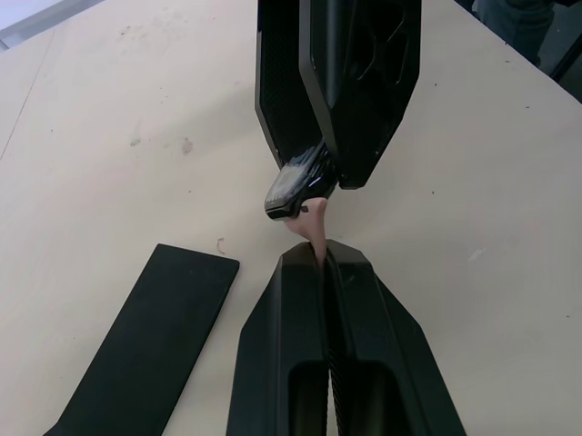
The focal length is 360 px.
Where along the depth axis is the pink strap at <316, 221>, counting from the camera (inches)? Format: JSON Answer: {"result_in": 3.4}
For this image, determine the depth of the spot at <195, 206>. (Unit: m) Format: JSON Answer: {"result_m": 0.217}
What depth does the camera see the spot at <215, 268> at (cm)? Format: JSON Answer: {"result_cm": 18.4}
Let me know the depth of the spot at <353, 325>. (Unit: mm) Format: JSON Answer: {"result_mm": 64}
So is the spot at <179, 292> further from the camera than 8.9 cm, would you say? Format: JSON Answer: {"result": true}
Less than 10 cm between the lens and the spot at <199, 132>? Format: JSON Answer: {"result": false}
